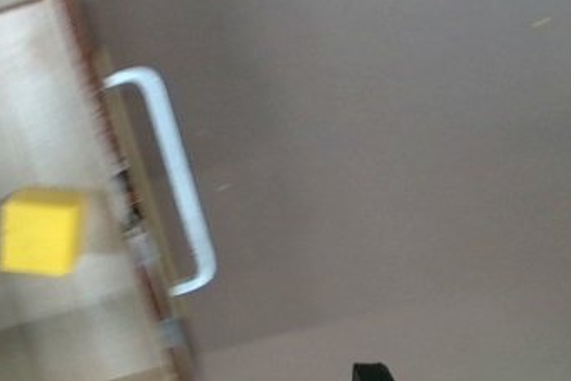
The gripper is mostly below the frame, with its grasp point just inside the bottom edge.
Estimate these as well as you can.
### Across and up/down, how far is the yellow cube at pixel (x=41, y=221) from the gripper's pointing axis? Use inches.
You'd move 3.9 inches to the left and 1.1 inches down.

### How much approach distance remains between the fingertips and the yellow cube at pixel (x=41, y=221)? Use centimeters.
Roughly 28.1 centimeters.

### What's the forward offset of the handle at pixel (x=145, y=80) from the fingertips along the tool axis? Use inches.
Roughly 11.7 inches ahead of the tips.

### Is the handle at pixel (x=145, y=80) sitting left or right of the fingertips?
From what I can see, left.

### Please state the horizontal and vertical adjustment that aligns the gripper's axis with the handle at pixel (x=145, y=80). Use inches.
Aligning the claw with the handle at pixel (x=145, y=80) in the gripper's own frame takes 1.1 inches to the left and 2.7 inches up.

